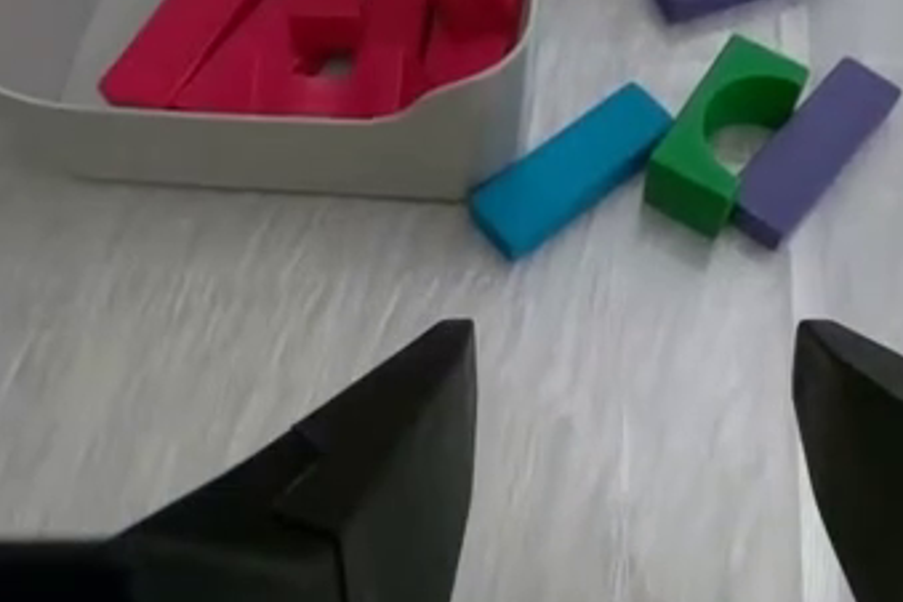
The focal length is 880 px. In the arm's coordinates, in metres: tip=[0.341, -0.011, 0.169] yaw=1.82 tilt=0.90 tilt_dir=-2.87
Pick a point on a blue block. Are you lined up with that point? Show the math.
Blue block: at (571, 166)
Where the gripper would land, going straight down: (592, 584)
Offset right in the picture ≈ -0.006 m
Offset up in the picture ≈ 0.128 m
Picture right, in the arm's axes = (cos(yaw), sin(yaw)) = (cos(1.82), sin(1.82)) = (-0.247, 0.969)
Picture up, in the arm's axes = (-sin(yaw), cos(yaw)) = (-0.969, -0.247)
Move = offset right * picture right + offset up * picture up = -0.006 * (-0.247, 0.969) + 0.128 * (-0.969, -0.247) = (-0.123, -0.037) m
New position = tip + move = (0.341, -0.011) + (-0.123, -0.037) = (0.218, -0.048) m
Length of the move = sqrt((-0.123)^2 + (-0.037)^2) = 0.128 m
Lined up (within 0.02 m)? 0.128 >= 0.02, so no
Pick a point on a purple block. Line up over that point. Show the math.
Purple block: at (816, 147)
Where the gripper would land, going straight down: (592, 584)
Offset right in the picture ≈ 0.079 m
Offset up in the picture ≈ 0.136 m
Picture right, in the arm's axes = (cos(yaw), sin(yaw)) = (cos(1.82), sin(1.82)) = (-0.247, 0.969)
Picture up, in the arm's axes = (-sin(yaw), cos(yaw)) = (-0.969, -0.247)
Move = offset right * picture right + offset up * picture up = 0.079 * (-0.247, 0.969) + 0.136 * (-0.969, -0.247) = (-0.151, 0.043) m
New position = tip + move = (0.341, -0.011) + (-0.151, 0.043) = (0.190, 0.032) m
Length of the move = sqrt((-0.151)^2 + 0.043^2) = 0.157 m
Lined up to begin with (within 0.02 m)? 0.157 >= 0.02, so no
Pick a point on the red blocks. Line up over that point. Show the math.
Red blocks: at (318, 6)
Where the gripper would land, going straight down: (592, 584)
Offset right in the picture ≈ -0.096 m
Offset up in the picture ≈ 0.187 m
Picture right, in the arm's axes = (cos(yaw), sin(yaw)) = (cos(1.82), sin(1.82)) = (-0.247, 0.969)
Picture up, in the arm's axes = (-sin(yaw), cos(yaw)) = (-0.969, -0.247)
Move = offset right * picture right + offset up * picture up = -0.096 * (-0.247, 0.969) + 0.187 * (-0.969, -0.247) = (-0.157, -0.139) m
New position = tip + move = (0.341, -0.011) + (-0.157, -0.139) = (0.184, -0.150) m
Length of the move = sqrt((-0.157)^2 + (-0.139)^2) = 0.210 m
Lined up to begin with (within 0.02 m)? 0.210 >= 0.02, so no
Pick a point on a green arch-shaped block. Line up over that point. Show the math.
Green arch-shaped block: at (725, 126)
Where the gripper would land, going straight down: (592, 584)
Offset right in the picture ≈ 0.051 m
Offset up in the picture ≈ 0.152 m
Picture right, in the arm's axes = (cos(yaw), sin(yaw)) = (cos(1.82), sin(1.82)) = (-0.247, 0.969)
Picture up, in the arm's axes = (-sin(yaw), cos(yaw)) = (-0.969, -0.247)
Move = offset right * picture right + offset up * picture up = 0.051 * (-0.247, 0.969) + 0.152 * (-0.969, -0.247) = (-0.160, 0.012) m
New position = tip + move = (0.341, -0.011) + (-0.160, 0.012) = (0.181, 0.001) m
Length of the move = sqrt((-0.160)^2 + 0.012^2) = 0.160 m
Lined up to begin with (within 0.02 m)? 0.160 >= 0.02, so no
